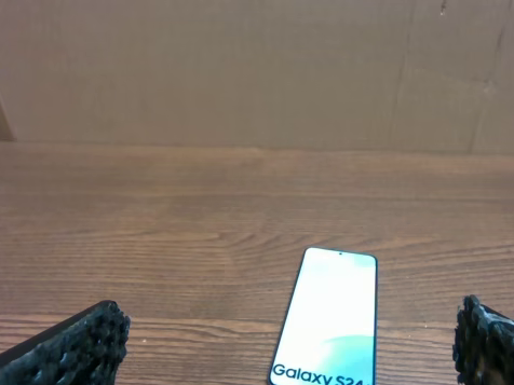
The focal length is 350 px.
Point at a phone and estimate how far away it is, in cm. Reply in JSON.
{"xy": [323, 359], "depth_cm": 25.8}
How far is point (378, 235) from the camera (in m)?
0.407
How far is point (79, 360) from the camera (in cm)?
7.7
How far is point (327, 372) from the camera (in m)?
0.250
